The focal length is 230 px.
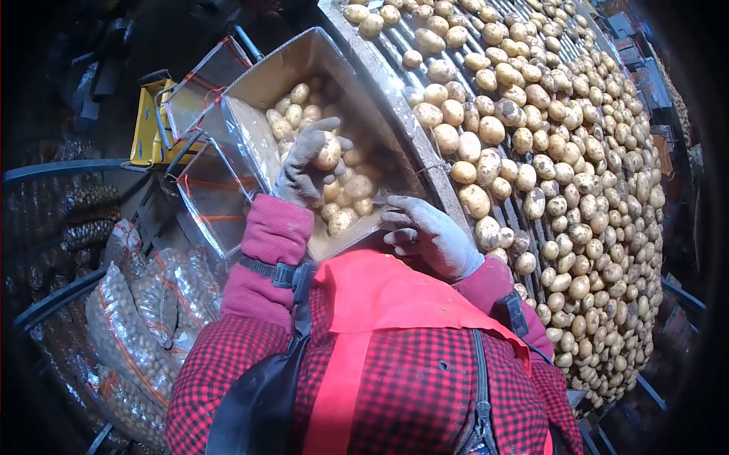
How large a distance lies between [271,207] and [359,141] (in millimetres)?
286

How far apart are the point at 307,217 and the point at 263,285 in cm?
11.5

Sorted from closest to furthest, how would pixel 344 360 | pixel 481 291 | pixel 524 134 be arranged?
pixel 344 360 < pixel 481 291 < pixel 524 134

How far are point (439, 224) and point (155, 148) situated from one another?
793mm

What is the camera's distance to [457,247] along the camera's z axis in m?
0.298

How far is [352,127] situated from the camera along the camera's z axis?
498mm

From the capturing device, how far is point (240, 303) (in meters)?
0.272

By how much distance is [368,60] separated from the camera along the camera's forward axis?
30.6cm

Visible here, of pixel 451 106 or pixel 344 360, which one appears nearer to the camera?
pixel 344 360

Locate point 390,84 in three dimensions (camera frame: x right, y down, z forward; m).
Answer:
(0.051, -0.233, 0.318)

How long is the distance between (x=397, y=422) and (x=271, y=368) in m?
0.126

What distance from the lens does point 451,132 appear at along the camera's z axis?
0.333m

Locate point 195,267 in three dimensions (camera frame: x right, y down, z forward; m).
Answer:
(-0.839, 0.191, 0.977)

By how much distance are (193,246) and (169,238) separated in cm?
32.6

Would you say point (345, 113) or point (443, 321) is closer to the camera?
point (443, 321)

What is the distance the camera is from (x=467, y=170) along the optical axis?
33.3 centimetres

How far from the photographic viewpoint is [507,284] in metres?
0.273

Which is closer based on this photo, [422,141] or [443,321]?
[443,321]

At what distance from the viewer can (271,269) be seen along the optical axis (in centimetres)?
30.9

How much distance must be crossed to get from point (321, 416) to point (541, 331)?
1.159ft

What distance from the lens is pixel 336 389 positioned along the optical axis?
0.403ft

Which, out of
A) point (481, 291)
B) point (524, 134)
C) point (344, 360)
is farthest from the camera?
point (524, 134)

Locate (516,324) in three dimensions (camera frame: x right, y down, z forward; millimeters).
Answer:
(208, 124, 239)
